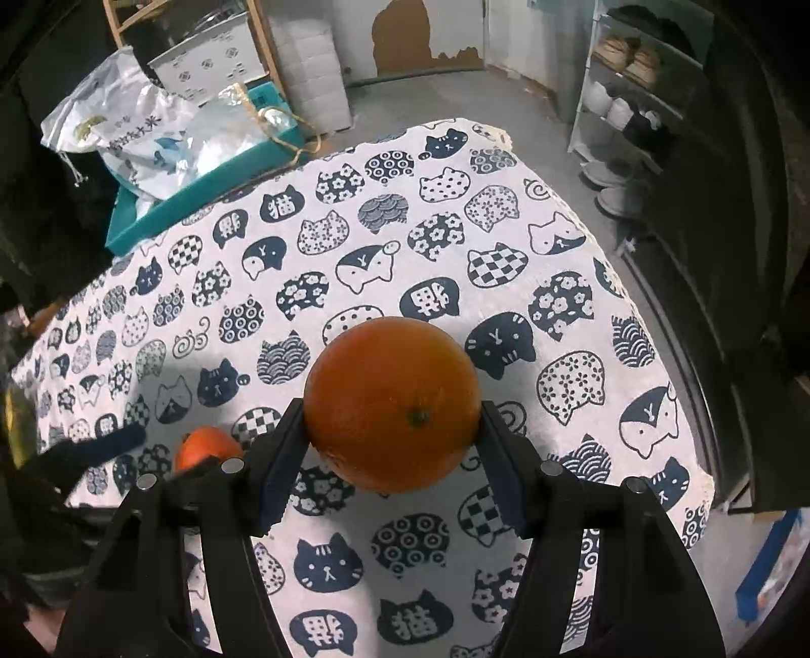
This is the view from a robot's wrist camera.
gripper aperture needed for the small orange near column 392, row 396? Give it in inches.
About 2.4 inches
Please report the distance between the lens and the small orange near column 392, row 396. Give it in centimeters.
About 9.1 centimeters
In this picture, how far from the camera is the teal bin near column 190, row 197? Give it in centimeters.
About 34.5 centimeters
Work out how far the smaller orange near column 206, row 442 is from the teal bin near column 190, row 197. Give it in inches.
About 14.3 inches
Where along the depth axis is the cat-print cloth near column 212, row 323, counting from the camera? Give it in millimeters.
About 220 millimeters
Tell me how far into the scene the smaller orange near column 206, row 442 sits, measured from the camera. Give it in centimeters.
About 14.7 centimeters
